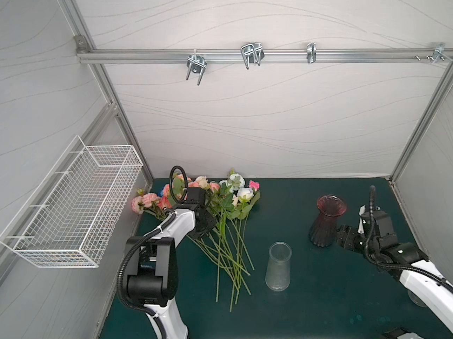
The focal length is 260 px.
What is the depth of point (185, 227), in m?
0.647
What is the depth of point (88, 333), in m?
0.821
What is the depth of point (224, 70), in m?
0.885
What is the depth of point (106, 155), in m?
0.800
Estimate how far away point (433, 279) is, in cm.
50.7
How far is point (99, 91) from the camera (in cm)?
90.4
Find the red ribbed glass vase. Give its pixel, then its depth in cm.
(324, 235), 95.0 cm
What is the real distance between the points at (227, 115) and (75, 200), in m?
0.587
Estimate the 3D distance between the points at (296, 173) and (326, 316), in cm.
66.3
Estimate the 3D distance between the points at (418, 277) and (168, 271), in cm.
49.8
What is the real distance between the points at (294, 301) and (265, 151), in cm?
64.0
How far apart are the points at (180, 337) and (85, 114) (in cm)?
74.2
